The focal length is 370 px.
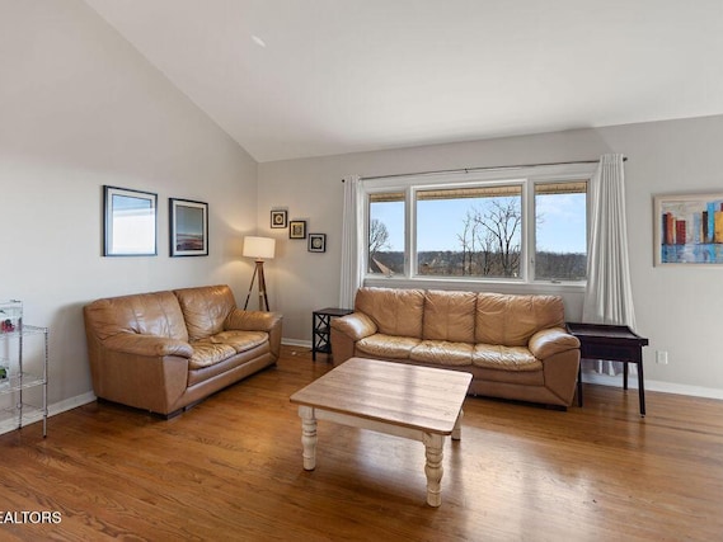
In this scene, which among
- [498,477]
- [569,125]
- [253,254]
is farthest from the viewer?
[253,254]

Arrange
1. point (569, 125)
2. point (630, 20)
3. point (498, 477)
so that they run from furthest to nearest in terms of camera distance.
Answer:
1. point (569, 125)
2. point (630, 20)
3. point (498, 477)

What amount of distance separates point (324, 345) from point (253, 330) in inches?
39.1

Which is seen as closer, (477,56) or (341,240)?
(477,56)

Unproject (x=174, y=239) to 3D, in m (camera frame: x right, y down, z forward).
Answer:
(-2.00, -0.34, 3.94)

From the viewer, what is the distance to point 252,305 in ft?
16.7

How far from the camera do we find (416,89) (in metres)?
3.44

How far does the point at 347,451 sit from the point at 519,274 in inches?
107

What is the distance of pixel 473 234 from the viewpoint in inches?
170

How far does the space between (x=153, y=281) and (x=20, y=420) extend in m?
1.53

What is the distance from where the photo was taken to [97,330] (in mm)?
2955

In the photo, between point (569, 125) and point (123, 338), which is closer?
point (123, 338)

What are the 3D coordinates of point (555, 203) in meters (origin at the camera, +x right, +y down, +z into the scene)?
(2.02, -0.70, 3.95)

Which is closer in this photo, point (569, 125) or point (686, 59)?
point (686, 59)

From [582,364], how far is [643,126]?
2300 millimetres

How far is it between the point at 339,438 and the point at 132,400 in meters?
1.66

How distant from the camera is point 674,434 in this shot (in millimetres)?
2667

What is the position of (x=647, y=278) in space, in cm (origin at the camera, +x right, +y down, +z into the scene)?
(266, 7, 356)

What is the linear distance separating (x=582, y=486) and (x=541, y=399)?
41.2 inches

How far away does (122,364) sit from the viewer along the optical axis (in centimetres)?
287

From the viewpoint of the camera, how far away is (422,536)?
169 centimetres

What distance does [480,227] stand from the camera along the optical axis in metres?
4.27

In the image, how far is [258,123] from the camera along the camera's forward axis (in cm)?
435
